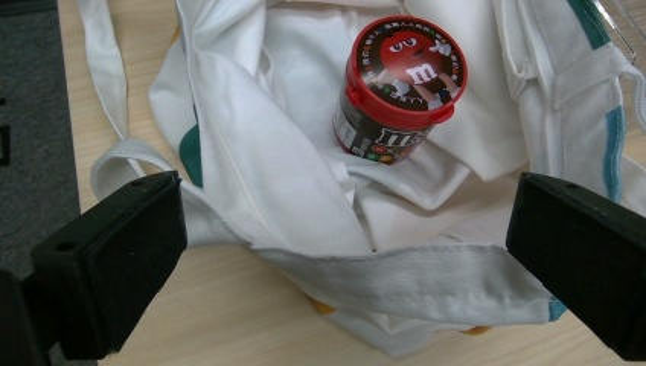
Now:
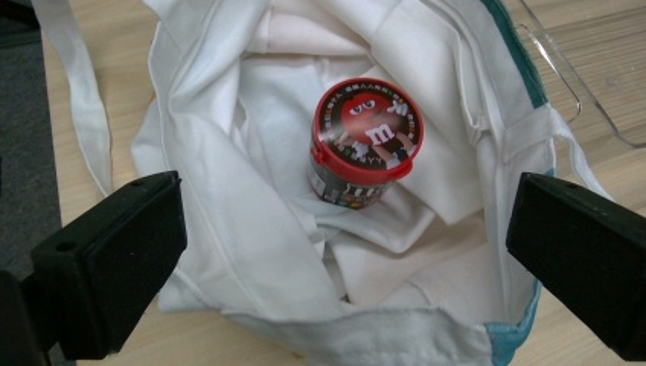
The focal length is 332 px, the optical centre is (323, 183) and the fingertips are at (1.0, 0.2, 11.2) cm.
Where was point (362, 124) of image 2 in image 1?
[402, 62]
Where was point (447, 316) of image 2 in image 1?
[503, 254]
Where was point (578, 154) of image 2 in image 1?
[644, 94]
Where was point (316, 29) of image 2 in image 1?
out of view
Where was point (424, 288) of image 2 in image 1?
[463, 239]
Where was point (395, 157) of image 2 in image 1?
[437, 98]
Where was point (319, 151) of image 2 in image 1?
[354, 91]
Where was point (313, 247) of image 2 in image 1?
[343, 195]
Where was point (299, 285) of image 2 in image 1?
[330, 232]
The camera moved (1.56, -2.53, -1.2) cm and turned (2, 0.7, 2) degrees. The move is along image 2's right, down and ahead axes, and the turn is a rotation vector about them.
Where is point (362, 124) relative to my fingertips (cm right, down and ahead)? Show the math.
In image 1: (402, 62)
Lens distortion: small
With the camera's turn undone = (402, 62) rotated by (-2, -0.7, -2) degrees = (393, 73)
Parallax in y = 73 - 124 = -51 px
Pixels from centre = 73 - 183 = -110 px
Depth = (focal length * move down - pixels from centre * move ahead) / parallax = (332 * (-2.53) - (-110) * (-1.2)) / (-51) = (-839.96 - 132) / (-51) = -971.96 / (-51) = 19.1 cm
Right of the camera = (x - centre x) * depth / focal length = (362 - 323) * 19.1 / 332 = 2.2 cm
Down from the camera = (y - centre y) * depth / focal length = (124 - 183) * 19.1 / 332 = -3.4 cm
Offset = (right, down, depth) - fingertips = (2.2, -3.4, 19.1) - (1.0, 0.2, 11.2) = (1.2, -3.6, 7.9) cm
Between the fingers? no
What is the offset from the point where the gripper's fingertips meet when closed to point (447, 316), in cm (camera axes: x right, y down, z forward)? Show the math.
In image 1: (503, 254)
Lens distortion: small
With the camera's turn undone = (503, 254) rotated by (-2, -0.7, -2) degrees = (502, 259)
Parallax in y = 259 - 316 = -57 px
Pixels from centre = 259 - 183 = 76 px
Depth = (focal length * move down - pixels from centre * move ahead) / parallax = (332 * (-2.53) - 76 * (-1.2)) / (-57) = (-839.96 - (-91.2)) / (-57) = -748.76 / (-57) = 13.1 cm
Right of the camera = (x - centre x) * depth / focal length = (447 - 323) * 13.1 / 332 = 4.9 cm
Down from the camera = (y - centre y) * depth / focal length = (316 - 183) * 13.1 / 332 = 5.2 cm
Offset = (right, down, depth) - fingertips = (4.9, 5.2, 13.1) - (1.0, 0.2, 11.2) = (3.9, 5.0, 1.9) cm
Between the fingers? no
